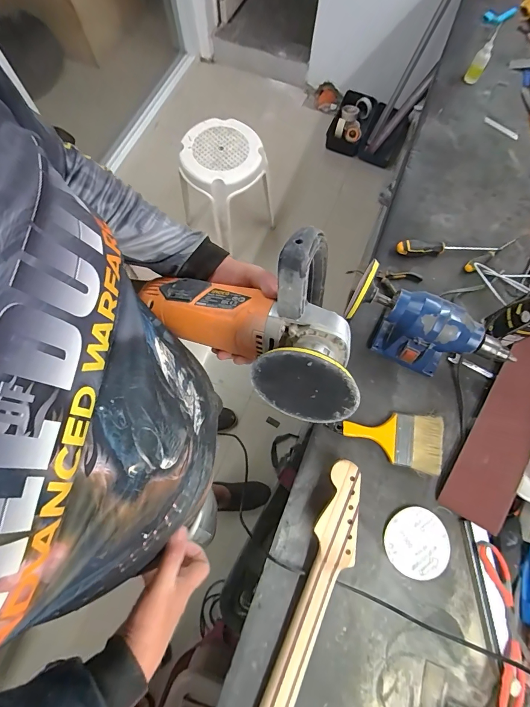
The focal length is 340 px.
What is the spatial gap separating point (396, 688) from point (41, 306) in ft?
2.499

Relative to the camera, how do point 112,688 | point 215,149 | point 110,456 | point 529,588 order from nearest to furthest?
point 110,456
point 112,688
point 529,588
point 215,149

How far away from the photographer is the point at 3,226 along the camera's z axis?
173 mm

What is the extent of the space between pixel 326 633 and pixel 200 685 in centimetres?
51.8

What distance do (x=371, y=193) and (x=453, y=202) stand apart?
43.69 inches

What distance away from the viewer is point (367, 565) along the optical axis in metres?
0.607

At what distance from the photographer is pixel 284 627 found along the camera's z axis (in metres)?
0.573

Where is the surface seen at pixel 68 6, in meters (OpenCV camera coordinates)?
(-1.095, -1.930, 1.874)

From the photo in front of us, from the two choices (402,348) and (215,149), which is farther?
(215,149)

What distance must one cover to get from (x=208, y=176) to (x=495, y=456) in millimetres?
1246

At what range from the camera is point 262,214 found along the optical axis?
1690mm

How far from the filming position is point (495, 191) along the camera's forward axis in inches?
35.12

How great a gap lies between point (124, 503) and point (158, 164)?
6.811 feet

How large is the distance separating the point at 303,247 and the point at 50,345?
232 millimetres

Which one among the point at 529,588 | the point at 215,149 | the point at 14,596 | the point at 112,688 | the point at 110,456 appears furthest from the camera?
the point at 215,149

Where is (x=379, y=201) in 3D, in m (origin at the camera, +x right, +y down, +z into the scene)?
(0.622, -0.824, 1.824)

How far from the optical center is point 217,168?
128.2 centimetres

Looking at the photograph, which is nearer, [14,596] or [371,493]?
[14,596]

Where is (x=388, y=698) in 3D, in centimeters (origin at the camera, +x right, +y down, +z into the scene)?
(20.1, 56.3, 54.9)

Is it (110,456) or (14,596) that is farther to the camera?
(110,456)

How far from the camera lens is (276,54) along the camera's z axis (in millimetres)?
1995

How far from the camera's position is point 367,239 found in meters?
1.957

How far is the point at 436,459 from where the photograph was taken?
64.3cm
